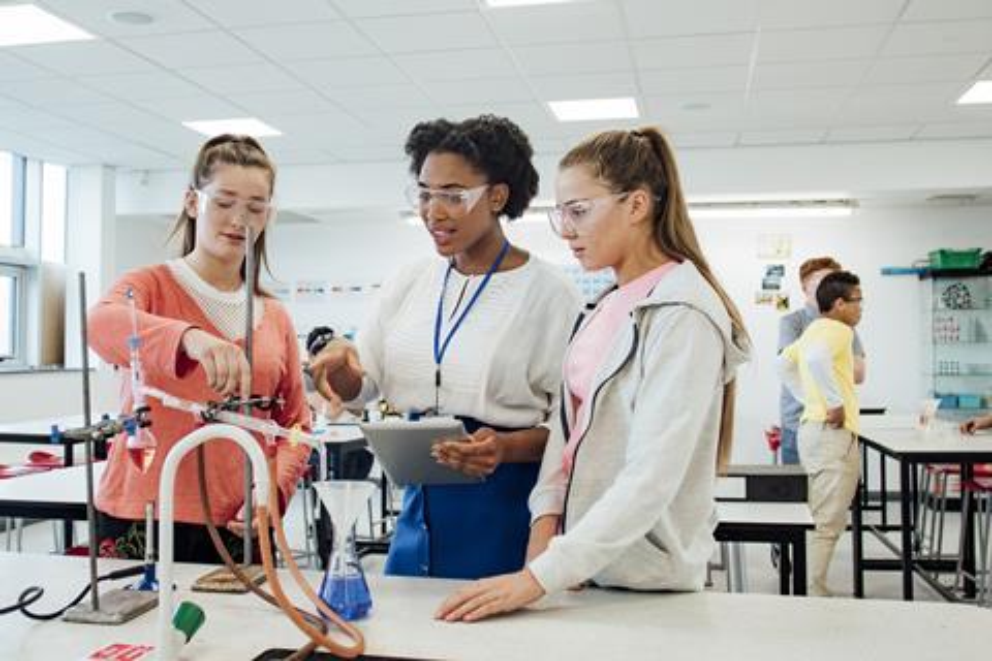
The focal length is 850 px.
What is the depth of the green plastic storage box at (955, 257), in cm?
634.0
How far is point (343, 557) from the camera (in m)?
1.140
